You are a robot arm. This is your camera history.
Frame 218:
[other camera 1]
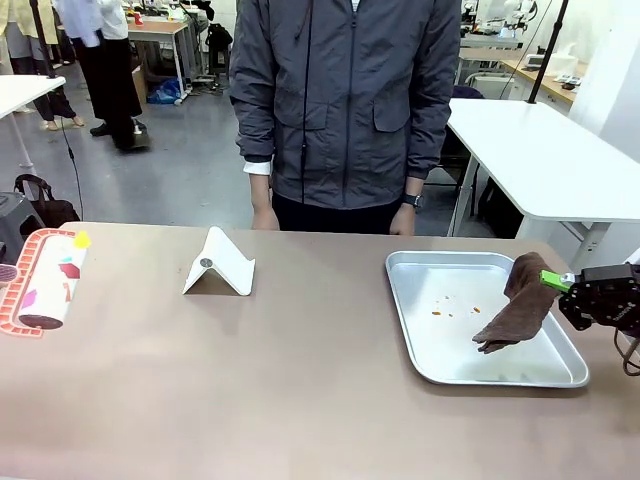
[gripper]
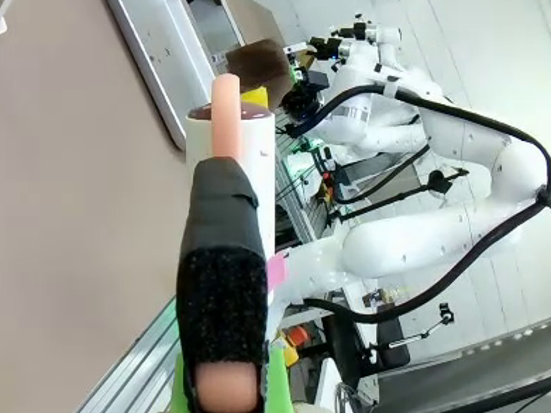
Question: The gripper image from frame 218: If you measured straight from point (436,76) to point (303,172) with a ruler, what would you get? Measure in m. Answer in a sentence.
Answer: A straight line from point (436,76) to point (303,172) would be 2.16 m long.

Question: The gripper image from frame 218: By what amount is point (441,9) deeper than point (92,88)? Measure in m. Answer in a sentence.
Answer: The distance from the camera to point (441,9) minus the distance to point (92,88) comes out to 3.04 m.

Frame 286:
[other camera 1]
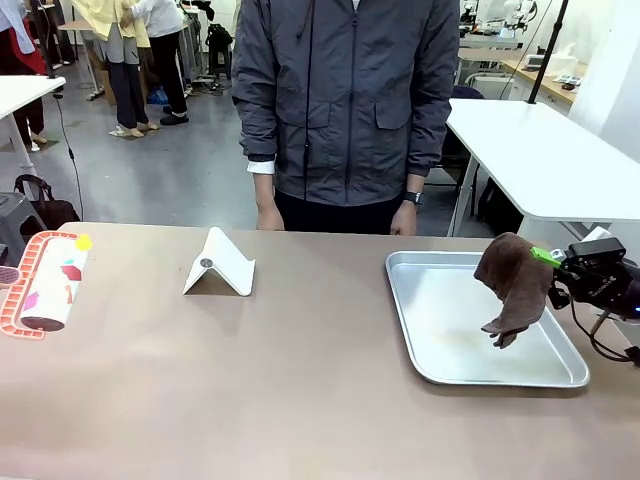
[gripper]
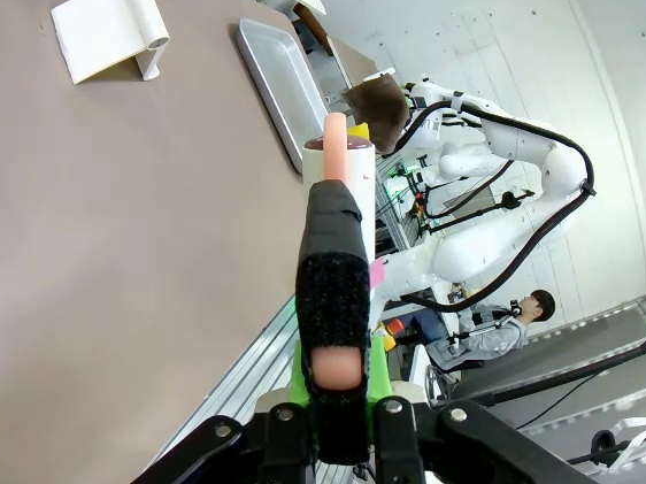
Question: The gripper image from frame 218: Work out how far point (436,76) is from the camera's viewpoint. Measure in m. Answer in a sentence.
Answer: Measured from the camera, point (436,76) is 3.84 m away.

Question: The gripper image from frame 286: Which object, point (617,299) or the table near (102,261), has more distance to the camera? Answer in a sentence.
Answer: From the camera's viewpoint, the farther of point (617,299) and the table near (102,261) is point (617,299).

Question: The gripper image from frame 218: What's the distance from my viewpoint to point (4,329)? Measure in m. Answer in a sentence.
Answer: Relative to the camera, point (4,329) sits at a depth of 0.36 m.

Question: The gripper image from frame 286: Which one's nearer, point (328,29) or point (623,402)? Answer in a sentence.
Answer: Of point (623,402) and point (328,29), the one nearer the lens is point (623,402).

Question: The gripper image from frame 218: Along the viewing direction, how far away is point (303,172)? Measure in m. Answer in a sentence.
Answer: Point (303,172) appears at a camera distance of 2.24 m.

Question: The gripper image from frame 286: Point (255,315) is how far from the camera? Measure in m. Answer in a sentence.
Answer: The camera sees point (255,315) at a depth of 0.54 m.

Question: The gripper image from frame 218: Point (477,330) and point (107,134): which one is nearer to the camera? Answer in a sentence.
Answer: Of point (477,330) and point (107,134), the one in front from the camera's view is point (107,134).

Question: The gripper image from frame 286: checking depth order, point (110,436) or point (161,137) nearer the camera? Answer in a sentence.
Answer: In the depth comparison of point (110,436) and point (161,137), the closer one is point (110,436).

